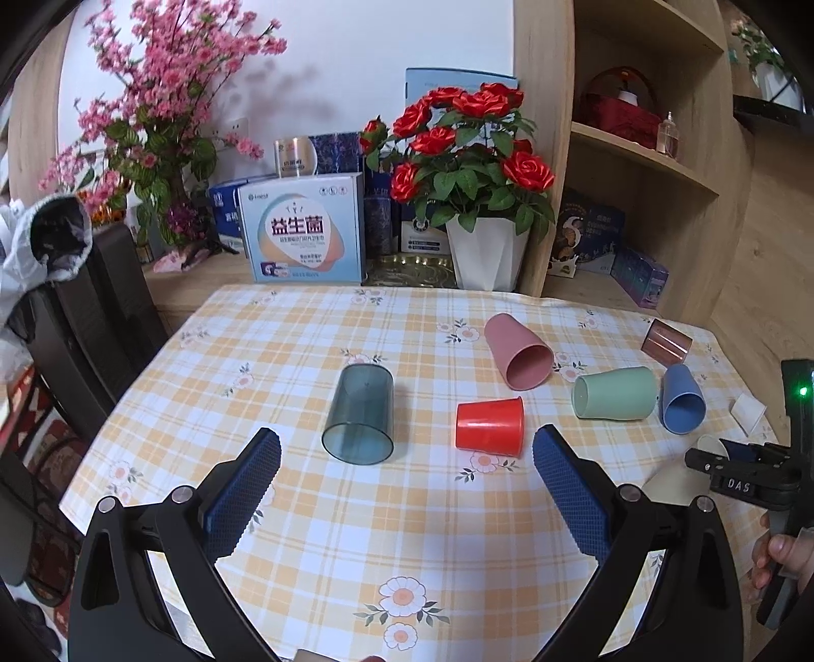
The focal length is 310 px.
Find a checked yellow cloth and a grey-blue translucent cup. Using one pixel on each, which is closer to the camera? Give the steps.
Checked yellow cloth: pixel (439, 552), depth ≈ 22.9 cm
Grey-blue translucent cup: pixel (357, 435), depth ≈ 32.1 cm
Compare the depths: 22.9 < 32.1
Answer: checked yellow cloth
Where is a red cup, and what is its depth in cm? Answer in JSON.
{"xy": [490, 426], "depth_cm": 28.6}
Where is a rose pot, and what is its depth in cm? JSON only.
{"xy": [487, 256], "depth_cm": 53.7}
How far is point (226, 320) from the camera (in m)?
0.511
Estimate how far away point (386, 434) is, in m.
0.273
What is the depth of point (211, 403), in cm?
35.6
